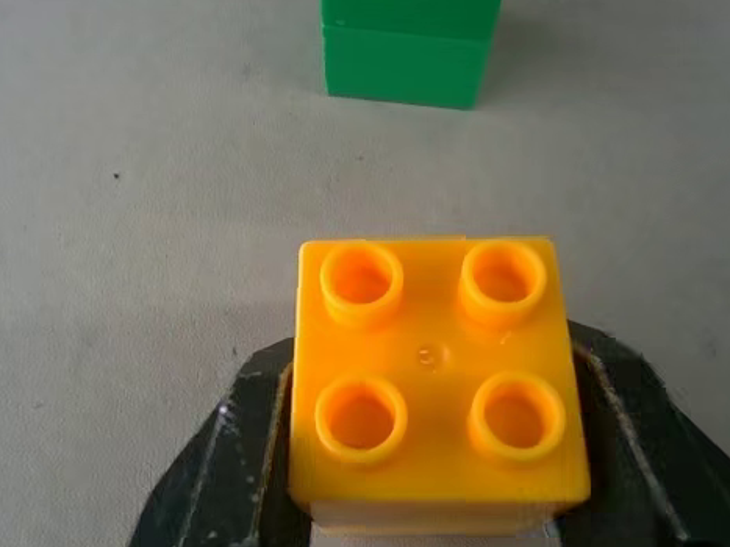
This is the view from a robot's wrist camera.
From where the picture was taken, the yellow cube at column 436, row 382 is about 0.074 meters away.
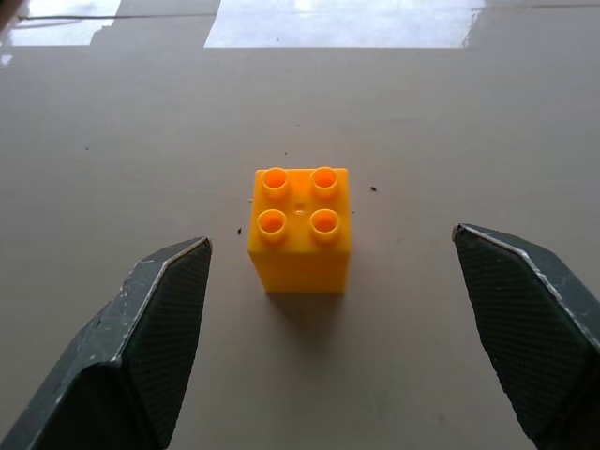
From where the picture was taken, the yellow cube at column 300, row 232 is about 0.116 meters away.
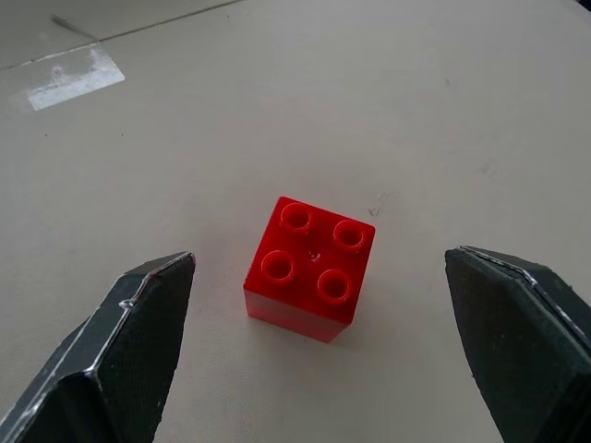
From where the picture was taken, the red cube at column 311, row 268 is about 0.100 meters away.
